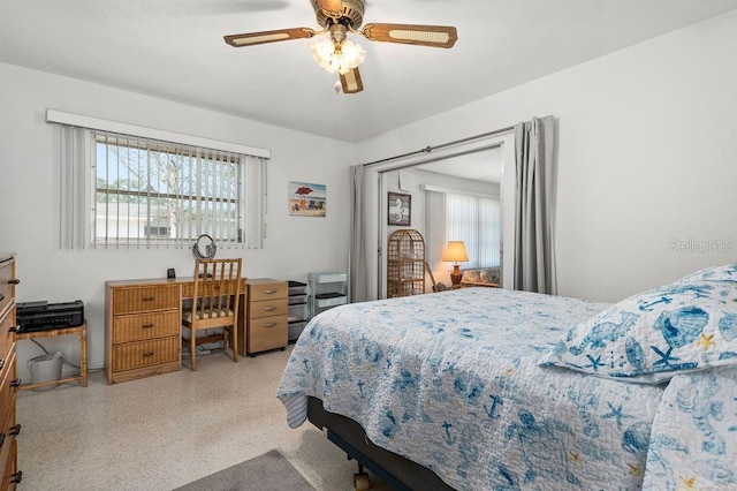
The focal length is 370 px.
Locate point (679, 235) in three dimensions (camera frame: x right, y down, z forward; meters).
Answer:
(2.01, -0.06, 2.39)

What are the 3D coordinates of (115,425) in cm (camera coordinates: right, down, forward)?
(-155, 110, 227)

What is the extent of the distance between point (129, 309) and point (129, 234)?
0.80m

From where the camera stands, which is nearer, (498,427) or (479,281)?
(498,427)

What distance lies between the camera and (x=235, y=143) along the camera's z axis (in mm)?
4016

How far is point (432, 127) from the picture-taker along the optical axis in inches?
157

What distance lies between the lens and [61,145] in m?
3.11

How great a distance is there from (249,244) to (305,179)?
3.57ft

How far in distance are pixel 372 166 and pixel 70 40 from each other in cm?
305

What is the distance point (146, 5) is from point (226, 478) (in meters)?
2.61

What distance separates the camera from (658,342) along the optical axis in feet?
3.03

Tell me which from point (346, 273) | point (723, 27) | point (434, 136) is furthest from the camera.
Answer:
point (346, 273)

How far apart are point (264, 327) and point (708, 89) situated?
154 inches

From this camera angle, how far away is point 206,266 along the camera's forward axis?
3.35m

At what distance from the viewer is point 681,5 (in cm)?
215

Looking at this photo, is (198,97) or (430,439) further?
(198,97)

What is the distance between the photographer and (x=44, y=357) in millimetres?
2932

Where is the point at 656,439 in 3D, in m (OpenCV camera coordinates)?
(0.63, 0.42, 0.81)

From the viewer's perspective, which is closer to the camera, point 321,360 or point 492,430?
point 492,430

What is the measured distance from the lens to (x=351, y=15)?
2010 mm

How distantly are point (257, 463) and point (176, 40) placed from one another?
8.80ft

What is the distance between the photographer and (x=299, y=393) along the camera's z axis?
1922 mm

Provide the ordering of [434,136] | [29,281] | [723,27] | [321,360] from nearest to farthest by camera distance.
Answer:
1. [321,360]
2. [723,27]
3. [29,281]
4. [434,136]
